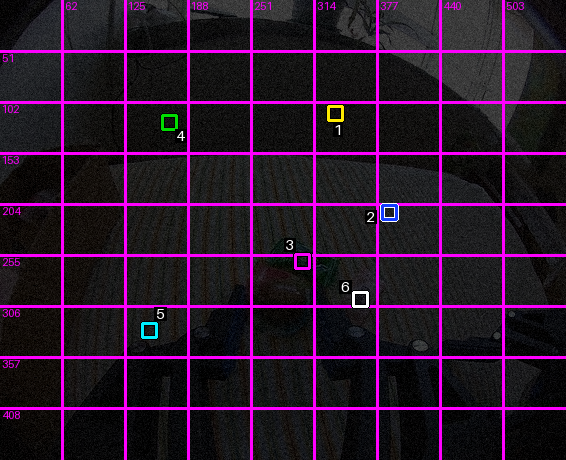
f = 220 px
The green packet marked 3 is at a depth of fourteen centimetres.
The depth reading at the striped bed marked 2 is twenty centimetres.
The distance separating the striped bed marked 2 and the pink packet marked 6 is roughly eleven centimetres.
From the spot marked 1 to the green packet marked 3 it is fifty-two centimetres.
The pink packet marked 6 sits thirteen centimetres from the camera.
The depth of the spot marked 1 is fifty centimetres.
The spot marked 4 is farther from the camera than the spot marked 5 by thirty-two centimetres.
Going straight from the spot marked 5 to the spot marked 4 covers fifty centimetres.
